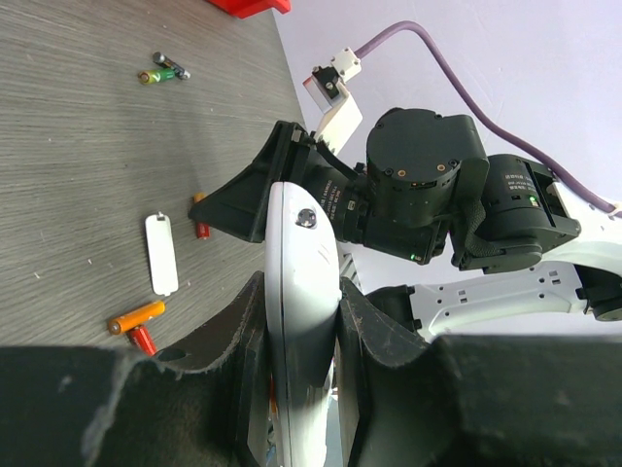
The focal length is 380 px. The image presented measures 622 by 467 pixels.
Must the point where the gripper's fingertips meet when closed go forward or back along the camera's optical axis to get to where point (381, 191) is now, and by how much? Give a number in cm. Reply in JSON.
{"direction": "forward", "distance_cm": 8.3}

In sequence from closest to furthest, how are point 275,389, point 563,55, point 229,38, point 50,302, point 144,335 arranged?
1. point 275,389
2. point 50,302
3. point 144,335
4. point 229,38
5. point 563,55

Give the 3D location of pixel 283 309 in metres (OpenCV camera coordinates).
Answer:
(-0.007, 0.019, 0.098)

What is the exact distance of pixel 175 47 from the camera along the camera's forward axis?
38.6 cm

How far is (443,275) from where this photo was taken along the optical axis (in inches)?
31.86

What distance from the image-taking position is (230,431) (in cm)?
6.6

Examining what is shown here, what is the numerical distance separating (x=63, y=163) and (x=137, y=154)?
0.226 feet

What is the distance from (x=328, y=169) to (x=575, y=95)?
62.2 centimetres

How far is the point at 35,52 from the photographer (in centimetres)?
23.5

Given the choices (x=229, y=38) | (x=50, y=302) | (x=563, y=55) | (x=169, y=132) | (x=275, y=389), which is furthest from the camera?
(x=563, y=55)

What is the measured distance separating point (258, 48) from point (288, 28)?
19.7 cm

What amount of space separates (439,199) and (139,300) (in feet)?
0.697

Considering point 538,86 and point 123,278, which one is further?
point 538,86

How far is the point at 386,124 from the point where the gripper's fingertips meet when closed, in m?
0.124

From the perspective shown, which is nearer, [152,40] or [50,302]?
[50,302]

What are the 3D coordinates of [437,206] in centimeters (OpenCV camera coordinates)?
(8.0, -1.8, 24.2)

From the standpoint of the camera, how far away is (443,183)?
21.8 cm

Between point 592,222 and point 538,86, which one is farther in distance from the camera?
point 538,86

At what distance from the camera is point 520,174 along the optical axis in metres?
0.275

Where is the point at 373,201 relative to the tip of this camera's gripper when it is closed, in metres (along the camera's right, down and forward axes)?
(0.045, -0.041, 0.107)

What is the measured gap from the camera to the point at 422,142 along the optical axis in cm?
21.8

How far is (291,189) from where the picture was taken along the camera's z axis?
0.114 m

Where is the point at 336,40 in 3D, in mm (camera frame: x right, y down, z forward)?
(49, -387, 752)

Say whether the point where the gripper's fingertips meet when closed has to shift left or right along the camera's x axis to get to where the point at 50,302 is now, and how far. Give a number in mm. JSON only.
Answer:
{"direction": "left", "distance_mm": 140}

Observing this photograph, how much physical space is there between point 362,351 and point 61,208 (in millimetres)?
225

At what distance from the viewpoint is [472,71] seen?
70.6 cm

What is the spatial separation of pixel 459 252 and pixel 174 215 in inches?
9.08
